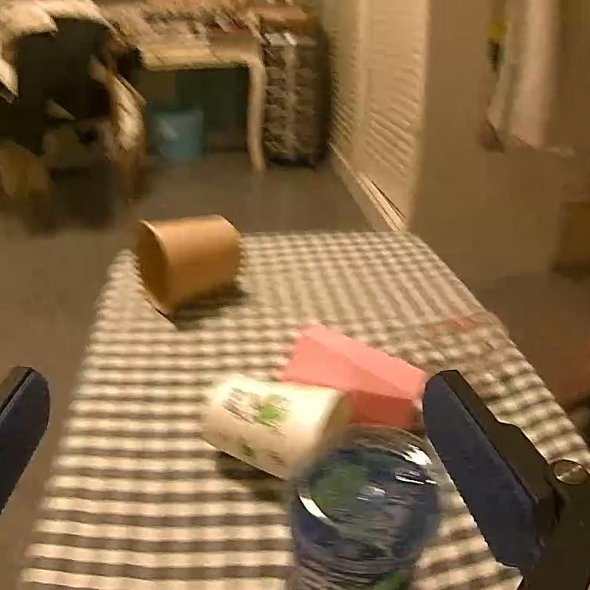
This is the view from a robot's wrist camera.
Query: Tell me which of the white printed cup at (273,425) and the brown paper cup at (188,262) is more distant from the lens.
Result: brown paper cup
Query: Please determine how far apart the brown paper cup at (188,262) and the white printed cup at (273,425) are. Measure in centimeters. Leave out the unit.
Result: 21.1
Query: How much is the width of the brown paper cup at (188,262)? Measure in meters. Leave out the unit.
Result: 0.110
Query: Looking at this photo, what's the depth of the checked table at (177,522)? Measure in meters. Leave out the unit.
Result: 0.253
